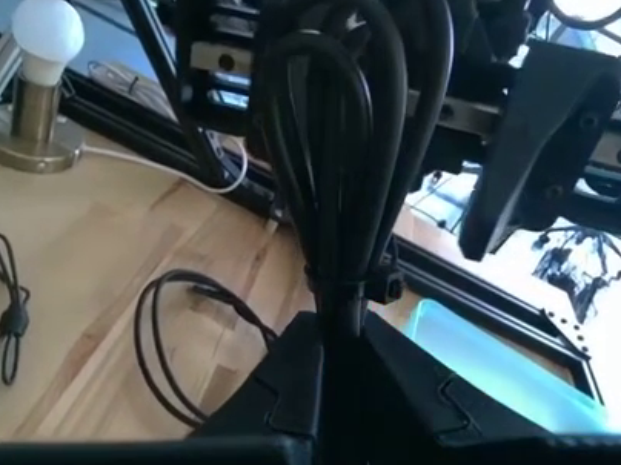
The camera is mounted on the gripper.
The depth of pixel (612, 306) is 290.8 centimeters.
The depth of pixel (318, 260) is 8.5 centimeters.
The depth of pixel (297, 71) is 7.3 centimeters.
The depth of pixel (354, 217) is 8.1 centimeters.
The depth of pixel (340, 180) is 7.9 centimeters.
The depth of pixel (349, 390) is 8.8 centimeters.
